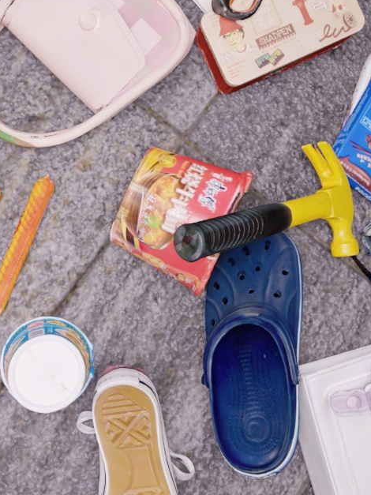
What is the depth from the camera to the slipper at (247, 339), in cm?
72.3
